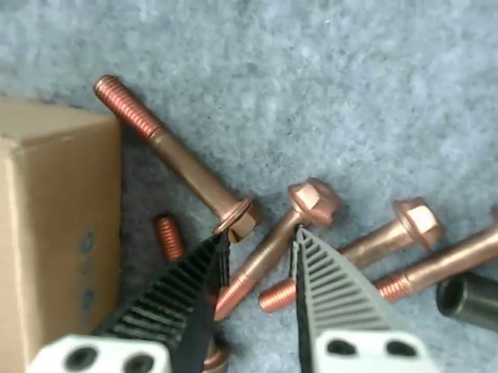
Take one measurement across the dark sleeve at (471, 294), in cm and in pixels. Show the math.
True size ≈ 1.7 cm
Edges: (463, 321), (478, 275)
Size in the image = sqrt((478 - 463)^2 + (321 - 275)^2) = 48 px
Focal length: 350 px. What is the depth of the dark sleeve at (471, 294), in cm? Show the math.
Distance = focal length * true size / size in the image = 350 * 1.7 / 48 = 12.4 cm
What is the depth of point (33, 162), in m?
0.087
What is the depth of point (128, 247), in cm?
14.9
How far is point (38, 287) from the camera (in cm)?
9.7
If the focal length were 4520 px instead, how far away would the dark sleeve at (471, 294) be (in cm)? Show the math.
Distance = focal length * true size / size in the image = 4520 * 1.7 / 48 = 160.1 cm
